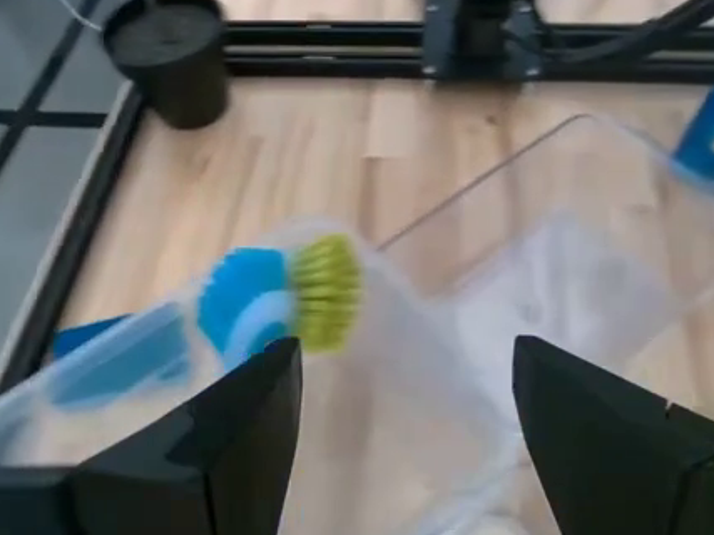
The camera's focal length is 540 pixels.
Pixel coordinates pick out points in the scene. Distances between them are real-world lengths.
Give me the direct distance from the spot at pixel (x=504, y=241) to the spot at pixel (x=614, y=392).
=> Roughly 41.8 cm.
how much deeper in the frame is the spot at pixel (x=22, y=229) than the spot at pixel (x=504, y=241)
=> About 111.4 cm.
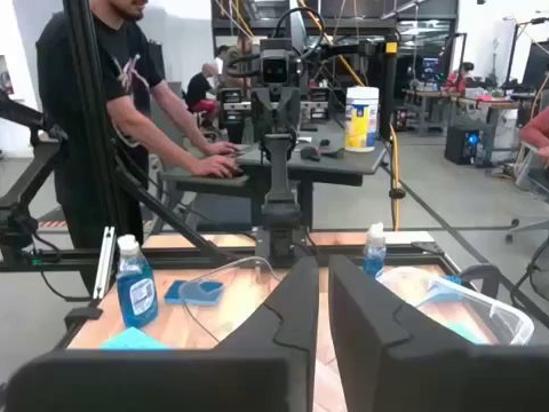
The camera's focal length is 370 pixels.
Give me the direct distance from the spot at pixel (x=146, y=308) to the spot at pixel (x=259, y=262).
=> Roughly 26.2 cm.
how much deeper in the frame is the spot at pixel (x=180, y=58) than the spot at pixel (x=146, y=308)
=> About 484.6 cm.
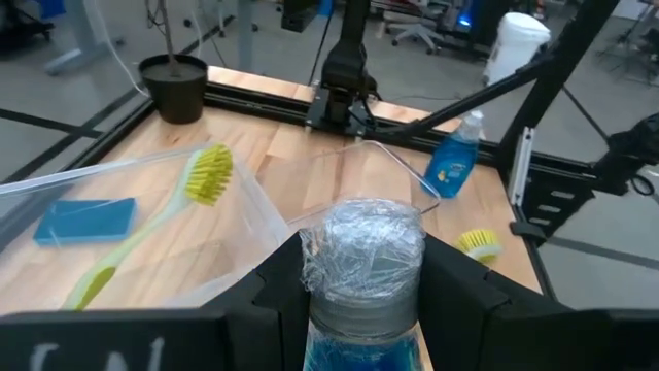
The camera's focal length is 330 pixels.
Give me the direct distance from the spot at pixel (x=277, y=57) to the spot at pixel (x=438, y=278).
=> Roughly 315.4 cm.
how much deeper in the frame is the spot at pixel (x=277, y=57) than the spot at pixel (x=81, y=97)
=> About 86.5 cm.
